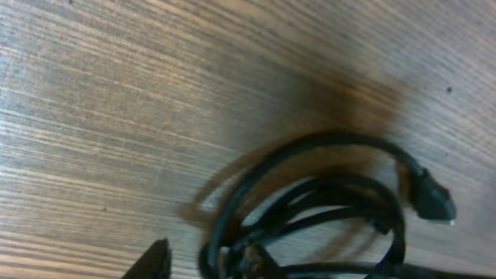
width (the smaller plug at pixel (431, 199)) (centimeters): 2
